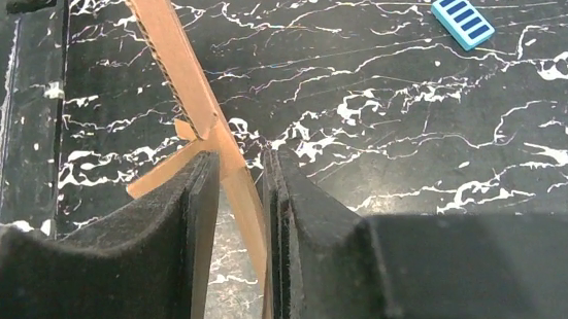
**What side-to-side motion aligns the claw with the small blue striped block at column 469, row 27, in cm?**
21.5 centimeters right

**Tell me how much farther the gripper must advance to line up with the small blue striped block at column 469, row 27. Give it in cm.**
22.7 centimeters

